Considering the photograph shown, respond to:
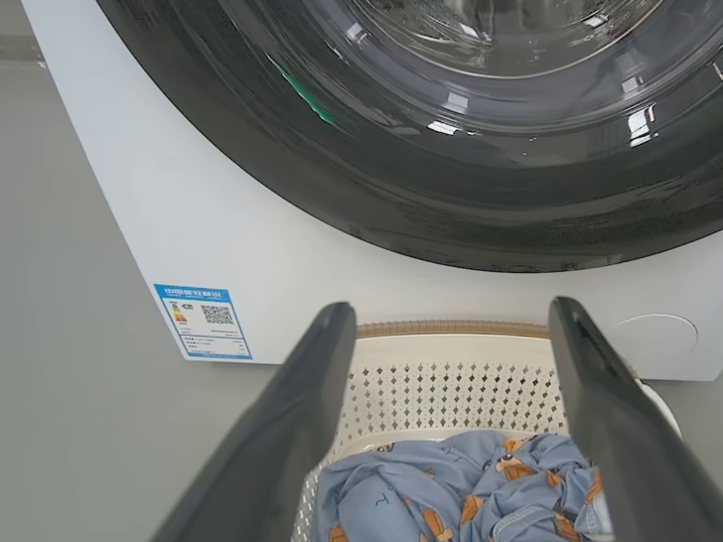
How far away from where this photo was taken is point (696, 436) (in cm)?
45.7

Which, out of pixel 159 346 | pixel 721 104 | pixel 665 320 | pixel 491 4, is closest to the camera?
pixel 721 104

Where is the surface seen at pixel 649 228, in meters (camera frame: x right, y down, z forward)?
(0.194, -0.027, 0.303)

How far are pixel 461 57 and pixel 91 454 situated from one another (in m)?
0.475

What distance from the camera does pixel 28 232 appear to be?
749 mm

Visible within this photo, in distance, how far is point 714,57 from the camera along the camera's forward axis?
25.2 cm

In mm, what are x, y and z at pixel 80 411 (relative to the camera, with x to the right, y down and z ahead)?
(-265, 134, 544)

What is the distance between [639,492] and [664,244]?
0.302m

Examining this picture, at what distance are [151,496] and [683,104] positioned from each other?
52.0cm

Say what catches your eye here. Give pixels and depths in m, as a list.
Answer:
- washing machine door (527, 201): 0.309 m
- clothes (448, 518): 0.386 m

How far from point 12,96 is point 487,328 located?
1088 millimetres

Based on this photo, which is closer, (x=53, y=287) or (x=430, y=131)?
(x=430, y=131)

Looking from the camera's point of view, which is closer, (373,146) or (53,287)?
(373,146)

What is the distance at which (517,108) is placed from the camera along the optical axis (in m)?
0.324

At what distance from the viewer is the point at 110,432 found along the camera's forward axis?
1.721 ft

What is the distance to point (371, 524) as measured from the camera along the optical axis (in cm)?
38.6

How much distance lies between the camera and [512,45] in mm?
309

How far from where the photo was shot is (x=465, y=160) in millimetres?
308
